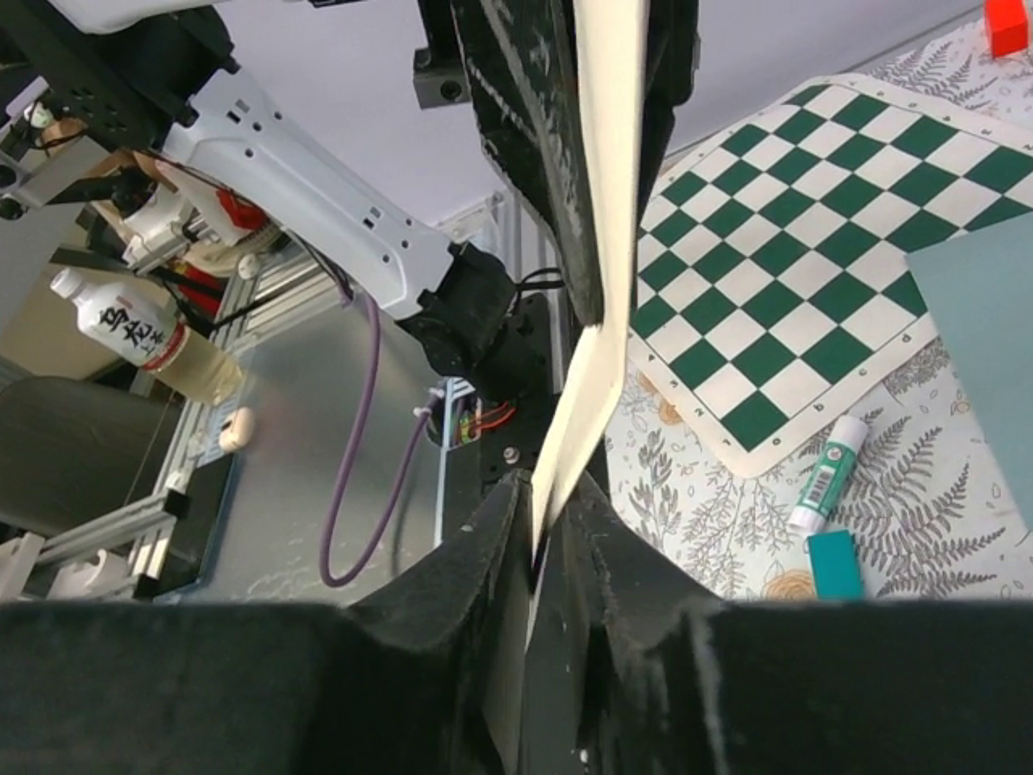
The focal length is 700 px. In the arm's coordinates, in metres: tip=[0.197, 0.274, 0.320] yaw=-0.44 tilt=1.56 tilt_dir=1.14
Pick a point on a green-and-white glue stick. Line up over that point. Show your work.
Green-and-white glue stick: pixel (832, 472)
Where the gripper would land: (845, 759)
Gap right in the image ~ 0.035 m
Gap up in the image ~ 0.154 m
Image right, in the arm's axes = (cos(yaw), sin(yaw)) = (cos(-0.44), sin(-0.44)) = (0.905, -0.426)
Image up, in the arm's axes = (-sin(yaw), cos(yaw)) = (0.426, 0.905)
Move = gap right * image right + gap up * image up = 0.035 * (0.905, -0.426) + 0.154 * (0.426, 0.905) = (0.097, 0.124) m
Target = tip + move = (0.197, 0.274) + (0.097, 0.124) = (0.294, 0.398) m
Distance to move = sqrt(0.097**2 + 0.124**2) = 0.157 m
Lined up already (within 0.02 m)? 0.157 >= 0.02, so no
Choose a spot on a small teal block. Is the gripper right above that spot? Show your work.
Small teal block: pixel (836, 572)
Where the gripper would land: (845, 759)
Gap right in the image ~ 0.021 m
Gap up in the image ~ 0.095 m
Image right, in the arm's axes = (cos(yaw), sin(yaw)) = (cos(-0.44), sin(-0.44)) = (0.905, -0.426)
Image up, in the arm's axes = (-sin(yaw), cos(yaw)) = (0.426, 0.905)
Move = gap right * image right + gap up * image up = 0.021 * (0.905, -0.426) + 0.095 * (0.426, 0.905) = (0.059, 0.077) m
Target = tip + move = (0.197, 0.274) + (0.059, 0.077) = (0.256, 0.351) m
Distance to move = sqrt(0.059**2 + 0.077**2) = 0.097 m
Lined up (within 0.02 m)? 0.097 >= 0.02, so no
